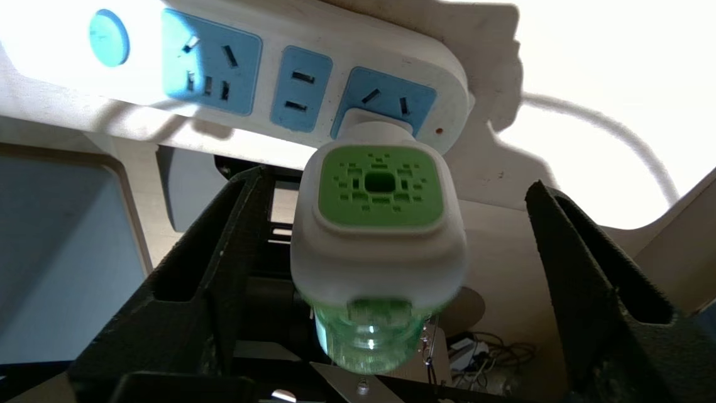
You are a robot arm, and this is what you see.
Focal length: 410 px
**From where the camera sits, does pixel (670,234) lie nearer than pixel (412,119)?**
no

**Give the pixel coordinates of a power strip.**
(242,71)

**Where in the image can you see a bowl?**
not in view

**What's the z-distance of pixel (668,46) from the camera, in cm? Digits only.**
17.2

